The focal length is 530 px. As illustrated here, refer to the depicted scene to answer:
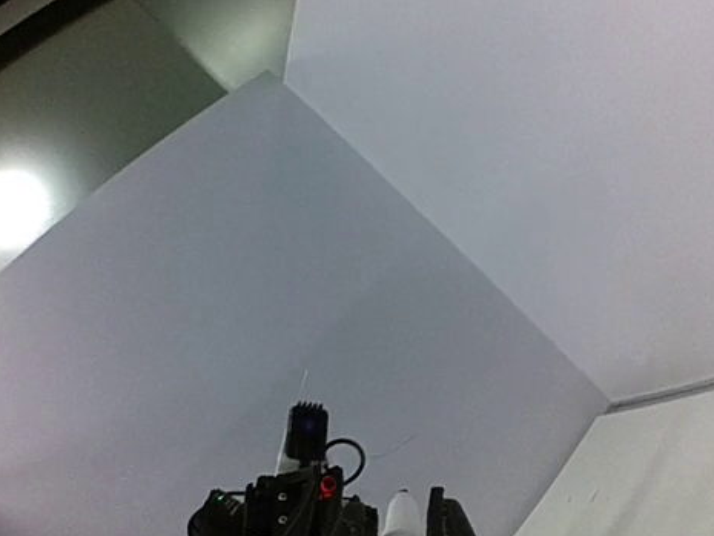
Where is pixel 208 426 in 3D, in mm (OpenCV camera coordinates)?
(-243, 254, 809)

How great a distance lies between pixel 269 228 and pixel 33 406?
527 millimetres

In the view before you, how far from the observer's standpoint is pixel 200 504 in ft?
2.496

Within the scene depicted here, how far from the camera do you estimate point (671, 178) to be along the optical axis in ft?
1.789

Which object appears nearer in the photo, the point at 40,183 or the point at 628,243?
the point at 628,243

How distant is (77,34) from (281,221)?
3.838 ft

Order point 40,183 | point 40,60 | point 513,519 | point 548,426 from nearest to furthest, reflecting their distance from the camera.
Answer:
1. point 513,519
2. point 548,426
3. point 40,183
4. point 40,60

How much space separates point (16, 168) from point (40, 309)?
2.394ft

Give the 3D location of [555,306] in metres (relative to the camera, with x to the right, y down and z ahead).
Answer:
(0.350, 0.069, 0.892)

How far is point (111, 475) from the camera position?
75.0 centimetres

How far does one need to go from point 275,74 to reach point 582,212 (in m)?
0.704

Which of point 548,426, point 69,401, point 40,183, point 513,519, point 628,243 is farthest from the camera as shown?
point 40,183

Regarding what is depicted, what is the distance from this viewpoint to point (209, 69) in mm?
1518

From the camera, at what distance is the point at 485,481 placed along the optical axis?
2.806ft

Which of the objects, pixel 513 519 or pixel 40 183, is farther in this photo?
pixel 40 183

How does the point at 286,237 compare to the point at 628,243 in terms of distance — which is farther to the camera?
the point at 286,237

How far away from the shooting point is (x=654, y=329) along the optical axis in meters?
0.726

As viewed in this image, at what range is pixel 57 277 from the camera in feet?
2.751

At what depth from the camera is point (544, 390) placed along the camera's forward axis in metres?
0.933

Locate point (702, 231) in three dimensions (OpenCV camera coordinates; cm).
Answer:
(42.4, -4.4, 55.5)

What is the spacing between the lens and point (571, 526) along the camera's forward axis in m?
0.685

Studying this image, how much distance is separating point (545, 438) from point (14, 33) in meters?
1.955

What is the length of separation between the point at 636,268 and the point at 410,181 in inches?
17.72
